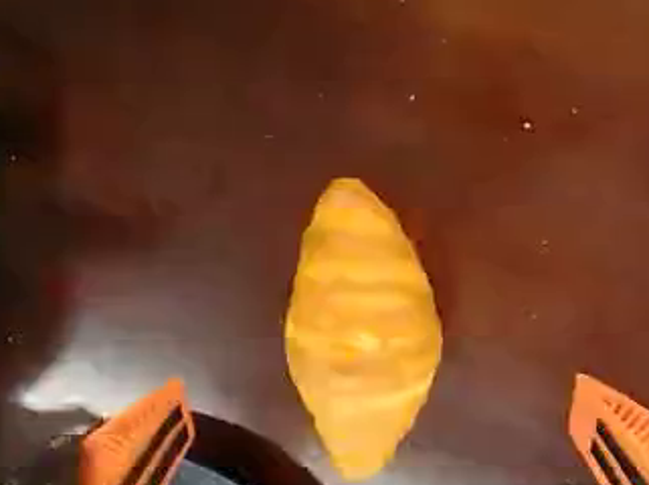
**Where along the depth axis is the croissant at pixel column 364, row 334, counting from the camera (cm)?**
18.7 centimetres

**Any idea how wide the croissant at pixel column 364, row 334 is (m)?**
0.063 metres

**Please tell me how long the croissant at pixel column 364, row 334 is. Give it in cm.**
12.3 centimetres

